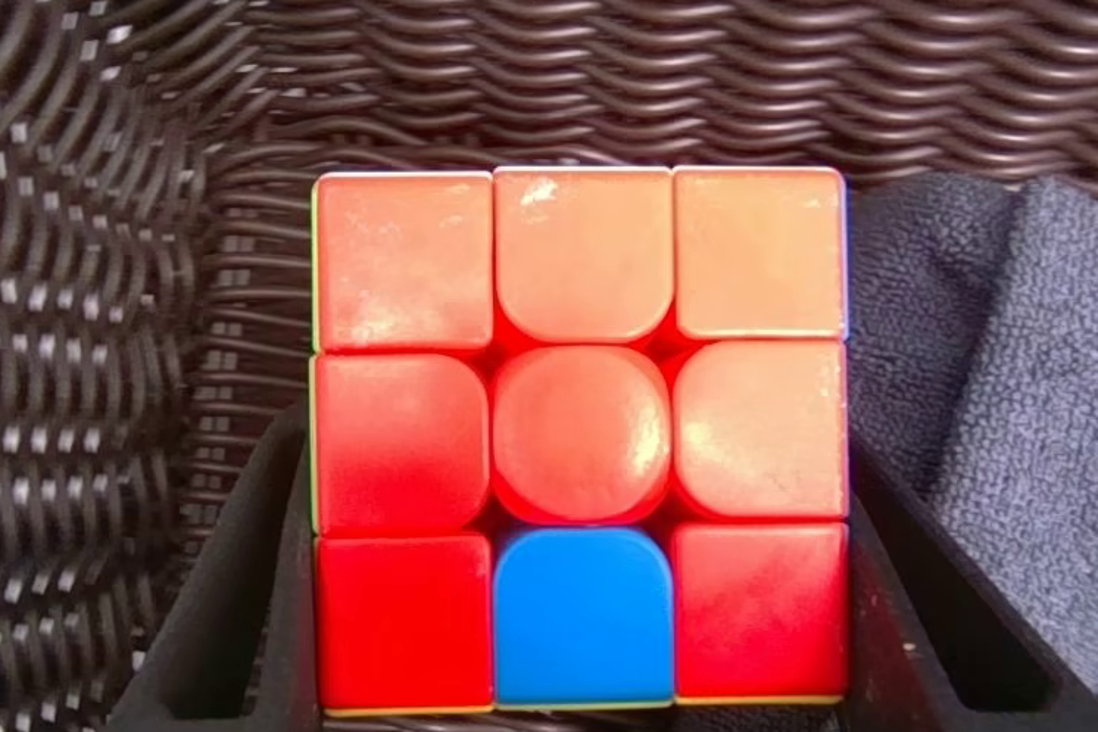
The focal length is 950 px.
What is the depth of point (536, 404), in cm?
10.5
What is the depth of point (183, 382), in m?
0.179
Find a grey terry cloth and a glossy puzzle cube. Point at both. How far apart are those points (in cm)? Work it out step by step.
Grey terry cloth: pixel (1029, 410), depth ≈ 13.5 cm
Glossy puzzle cube: pixel (579, 433), depth ≈ 10.5 cm
Gap in the image plane ≈ 6.8 cm
Depth gap = 13.5 - 10.5 = 3.0 cm
Distance = sqrt(gap in the image plane^2 + depth gap^2) = sqrt(6.8^2 + 3.0^2) = 7.4 cm
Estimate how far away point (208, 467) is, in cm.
18.1
